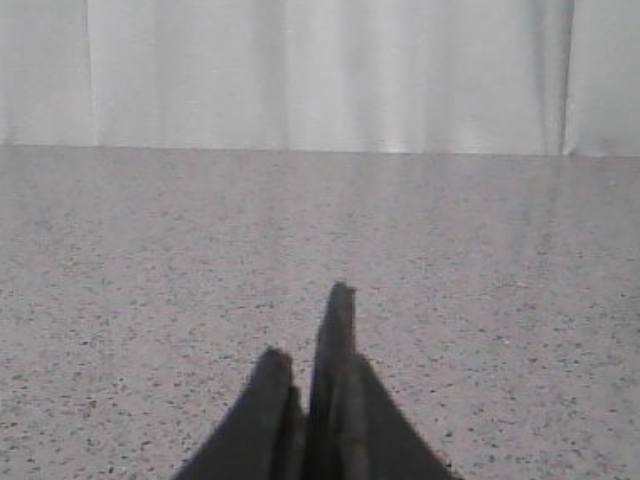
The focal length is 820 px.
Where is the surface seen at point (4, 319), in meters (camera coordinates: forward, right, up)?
(0.407, -0.154, -0.039)

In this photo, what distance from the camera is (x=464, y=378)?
356 mm

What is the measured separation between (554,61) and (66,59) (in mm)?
440

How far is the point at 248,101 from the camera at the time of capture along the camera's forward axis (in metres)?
0.75

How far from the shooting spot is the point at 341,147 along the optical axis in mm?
769

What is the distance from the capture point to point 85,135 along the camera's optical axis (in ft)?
2.50

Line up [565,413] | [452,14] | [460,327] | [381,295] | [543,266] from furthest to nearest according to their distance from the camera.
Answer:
[452,14] → [543,266] → [381,295] → [460,327] → [565,413]

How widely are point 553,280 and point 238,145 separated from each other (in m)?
0.38

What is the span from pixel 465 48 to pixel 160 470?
21.62 inches

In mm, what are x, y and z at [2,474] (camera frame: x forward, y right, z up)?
(286, -109, -80)

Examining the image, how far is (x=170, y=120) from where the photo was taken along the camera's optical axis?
759mm

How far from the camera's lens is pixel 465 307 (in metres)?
0.43

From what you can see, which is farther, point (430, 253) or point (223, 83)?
point (223, 83)

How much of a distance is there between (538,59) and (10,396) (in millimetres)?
566

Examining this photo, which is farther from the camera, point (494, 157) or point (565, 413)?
point (494, 157)

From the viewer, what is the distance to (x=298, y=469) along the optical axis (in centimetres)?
10.4

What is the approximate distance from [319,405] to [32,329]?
307 millimetres

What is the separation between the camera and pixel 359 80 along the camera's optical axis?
74.8 cm

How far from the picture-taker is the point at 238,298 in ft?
1.42

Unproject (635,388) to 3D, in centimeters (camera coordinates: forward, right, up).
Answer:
(35.0, 13.3, -6.2)

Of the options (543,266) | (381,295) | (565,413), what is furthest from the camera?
(543,266)

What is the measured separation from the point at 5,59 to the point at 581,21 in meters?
0.51

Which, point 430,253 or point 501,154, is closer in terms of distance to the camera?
point 430,253
